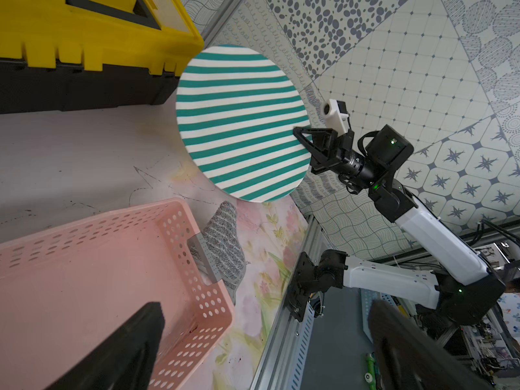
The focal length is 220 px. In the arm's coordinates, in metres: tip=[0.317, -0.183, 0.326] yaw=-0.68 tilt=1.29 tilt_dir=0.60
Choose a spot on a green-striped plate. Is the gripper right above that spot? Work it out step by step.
Green-striped plate: pixel (240, 107)
Where the gripper would land: (90, 362)
Error right in the image ≈ 0.031 m
Error up in the image ≈ 0.307 m
Image right, in the arm's axes = (cos(yaw), sin(yaw)) = (cos(-0.68), sin(-0.68)) = (0.778, -0.629)
Image up, in the arm's axes = (-sin(yaw), cos(yaw)) = (0.629, 0.778)
Move = error right × image right + error up × image up = 0.031 × (0.778, -0.629) + 0.307 × (0.629, 0.778) = (0.217, 0.219) m
Goal = tip + move = (0.317, -0.183) + (0.217, 0.219) = (0.534, 0.036) m
Length of the move = √(0.217² + 0.219²) = 0.308 m
Lined up (within 0.02 m)? 0.308 ≥ 0.02, so no
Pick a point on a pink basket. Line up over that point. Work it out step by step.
Pink basket: pixel (50, 289)
Where the gripper would land: (90, 362)
Error right in the image ≈ -0.072 m
Error up in the image ≈ 0.064 m
Image right, in the arm's axes = (cos(yaw), sin(yaw)) = (cos(-0.68), sin(-0.68)) = (0.778, -0.629)
Image up, in the arm's axes = (-sin(yaw), cos(yaw)) = (0.629, 0.778)
Move = error right × image right + error up × image up = -0.072 × (0.778, -0.629) + 0.064 × (0.629, 0.778) = (-0.016, 0.095) m
Goal = tip + move = (0.317, -0.183) + (-0.016, 0.095) = (0.301, -0.088) m
Length of the move = √((-0.016)² + 0.095²) = 0.096 m
Lined up to begin with (within 0.02 m)? 0.096 ≥ 0.02, so no
